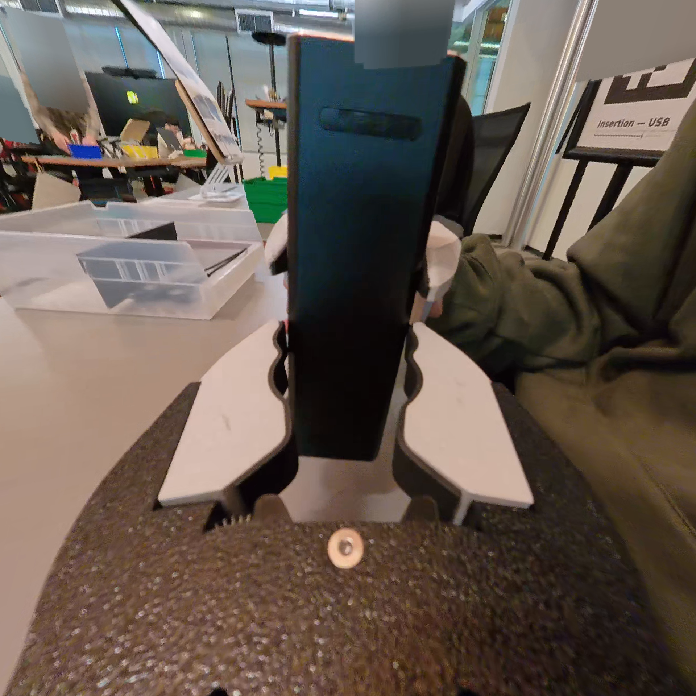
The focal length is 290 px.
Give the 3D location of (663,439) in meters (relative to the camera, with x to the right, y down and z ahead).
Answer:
(0.212, 0.061, 0.196)

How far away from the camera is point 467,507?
6.1cm

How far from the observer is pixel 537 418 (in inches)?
9.73

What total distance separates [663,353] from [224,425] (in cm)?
31.9

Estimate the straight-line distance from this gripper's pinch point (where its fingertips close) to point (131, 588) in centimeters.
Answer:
11.3

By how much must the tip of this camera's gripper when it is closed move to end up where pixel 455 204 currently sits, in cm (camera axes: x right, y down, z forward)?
(37.8, -49.1, 88.1)

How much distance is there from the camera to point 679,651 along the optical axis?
14.7 centimetres

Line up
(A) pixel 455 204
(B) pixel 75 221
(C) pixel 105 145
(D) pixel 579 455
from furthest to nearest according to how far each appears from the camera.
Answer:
(C) pixel 105 145 > (A) pixel 455 204 > (B) pixel 75 221 > (D) pixel 579 455

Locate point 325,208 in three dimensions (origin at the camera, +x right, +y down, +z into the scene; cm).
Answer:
(-0.7, -4.5, 9.4)

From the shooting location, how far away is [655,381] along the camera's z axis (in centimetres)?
23.4

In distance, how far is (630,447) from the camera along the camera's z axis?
19.8 cm

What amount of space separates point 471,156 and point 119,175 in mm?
3102

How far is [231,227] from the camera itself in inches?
19.67

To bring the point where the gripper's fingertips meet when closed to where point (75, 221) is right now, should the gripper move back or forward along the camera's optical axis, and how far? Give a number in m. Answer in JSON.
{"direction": "forward", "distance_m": 0.323}

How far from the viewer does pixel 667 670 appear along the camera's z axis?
0.145 metres

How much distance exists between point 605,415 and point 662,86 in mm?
622

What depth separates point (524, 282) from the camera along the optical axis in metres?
0.274

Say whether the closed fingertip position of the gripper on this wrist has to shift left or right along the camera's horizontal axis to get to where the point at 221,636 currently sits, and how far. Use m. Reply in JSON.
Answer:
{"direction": "left", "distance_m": 0.017}

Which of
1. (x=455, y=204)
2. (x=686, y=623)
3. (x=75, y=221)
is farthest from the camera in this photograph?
(x=455, y=204)

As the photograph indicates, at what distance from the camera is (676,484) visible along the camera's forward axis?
0.169m

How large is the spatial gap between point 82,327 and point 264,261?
310mm

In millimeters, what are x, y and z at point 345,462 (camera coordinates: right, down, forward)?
(-2, 84, 216)

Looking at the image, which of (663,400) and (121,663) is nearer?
(121,663)

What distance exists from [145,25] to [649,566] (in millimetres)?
1458

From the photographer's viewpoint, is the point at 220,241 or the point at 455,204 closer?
the point at 220,241

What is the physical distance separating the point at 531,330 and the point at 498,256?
79mm

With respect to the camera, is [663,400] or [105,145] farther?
[105,145]
